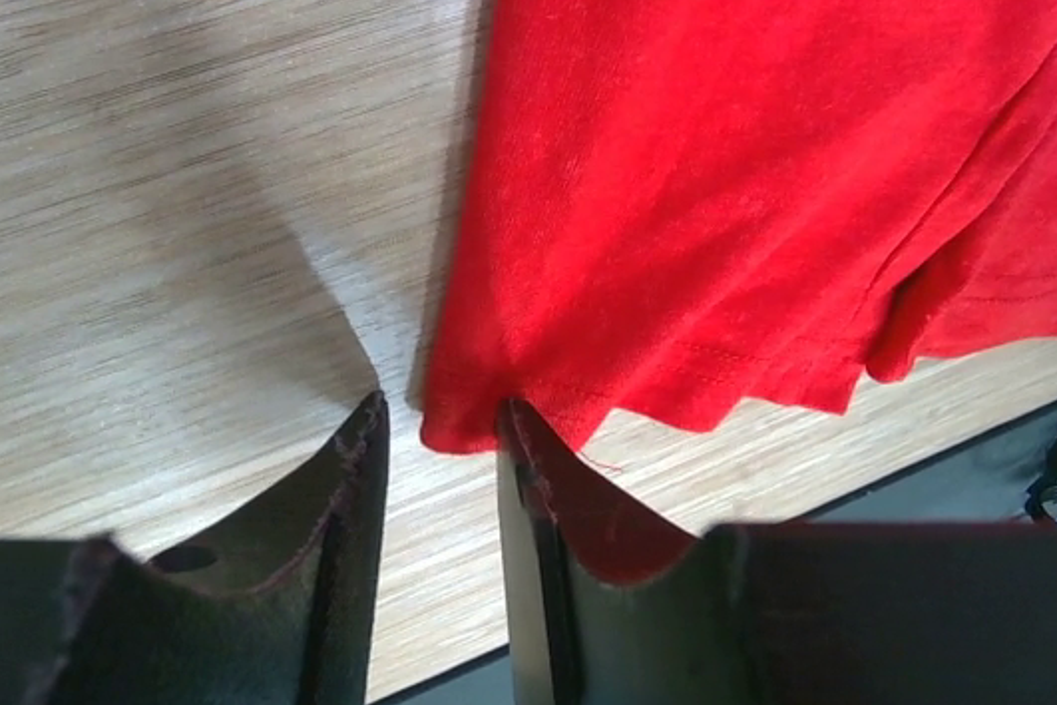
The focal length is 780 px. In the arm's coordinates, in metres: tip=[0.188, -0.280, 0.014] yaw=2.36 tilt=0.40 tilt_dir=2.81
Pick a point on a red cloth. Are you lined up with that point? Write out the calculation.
Red cloth: at (787, 148)
Going straight down, the gripper lands at: (445, 408)
Offset right in the image ~ 0.065 m
Offset up in the image ~ 0.044 m
Image right, in the arm's axes = (cos(yaw), sin(yaw)) = (cos(2.36), sin(2.36)) = (-0.710, 0.704)
Image up, in the arm's axes = (-sin(yaw), cos(yaw)) = (-0.704, -0.710)
Move = offset right * image right + offset up * image up = 0.065 * (-0.710, 0.704) + 0.044 * (-0.704, -0.710) = (-0.077, 0.015) m
Goal = tip + move = (0.188, -0.280) + (-0.077, 0.015) = (0.111, -0.265) m
Length of the move = sqrt((-0.077)**2 + 0.015**2) = 0.078 m
Lined up (within 0.02 m)? 0.078 >= 0.02, so no
